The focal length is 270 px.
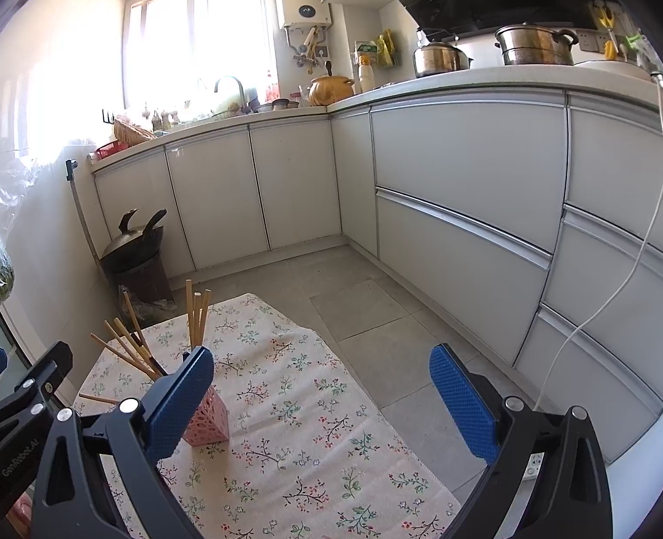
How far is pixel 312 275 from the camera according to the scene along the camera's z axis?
1.28 meters

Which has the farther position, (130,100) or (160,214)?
(130,100)

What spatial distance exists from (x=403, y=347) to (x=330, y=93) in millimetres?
1129

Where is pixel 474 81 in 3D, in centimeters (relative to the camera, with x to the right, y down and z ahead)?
(31.4, -40.7, 41.3)

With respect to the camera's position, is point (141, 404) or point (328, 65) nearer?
point (141, 404)

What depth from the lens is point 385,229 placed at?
1038 millimetres

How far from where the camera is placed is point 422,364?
73.7cm

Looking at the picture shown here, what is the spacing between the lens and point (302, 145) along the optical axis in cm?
119.7

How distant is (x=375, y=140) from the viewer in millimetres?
902

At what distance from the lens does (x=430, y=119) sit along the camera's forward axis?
2.023 feet

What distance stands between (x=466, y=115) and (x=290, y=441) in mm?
736

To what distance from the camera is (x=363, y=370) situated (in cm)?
75.1

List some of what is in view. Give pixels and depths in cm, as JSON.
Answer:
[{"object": "chopsticks", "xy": [195, 319], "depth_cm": 27.6}, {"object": "basket", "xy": [207, 421], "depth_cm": 28.9}]

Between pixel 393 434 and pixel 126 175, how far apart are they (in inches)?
53.67

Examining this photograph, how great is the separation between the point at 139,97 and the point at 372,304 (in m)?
1.95

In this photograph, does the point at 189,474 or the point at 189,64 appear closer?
the point at 189,474

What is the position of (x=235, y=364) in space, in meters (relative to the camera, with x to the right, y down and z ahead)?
(-0.178, 0.175, 0.454)

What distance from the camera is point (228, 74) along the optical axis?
47.17 inches
